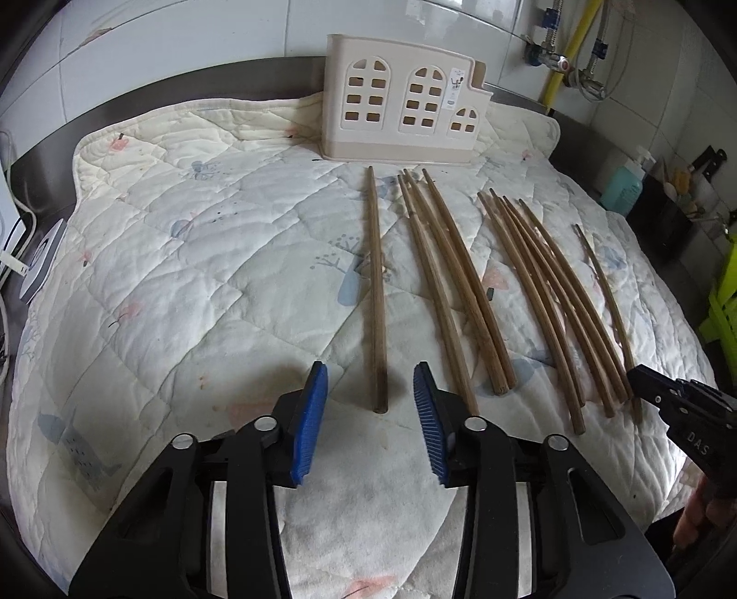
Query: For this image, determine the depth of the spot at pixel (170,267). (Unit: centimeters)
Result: 16.0
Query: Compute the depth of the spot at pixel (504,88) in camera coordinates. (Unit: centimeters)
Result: 34.3
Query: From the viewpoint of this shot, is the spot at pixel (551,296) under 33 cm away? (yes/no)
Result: Yes
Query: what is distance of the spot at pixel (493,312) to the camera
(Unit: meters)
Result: 0.173
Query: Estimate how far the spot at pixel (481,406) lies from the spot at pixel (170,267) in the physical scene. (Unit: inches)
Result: 8.3
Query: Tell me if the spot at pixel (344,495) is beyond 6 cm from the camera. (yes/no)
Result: Yes
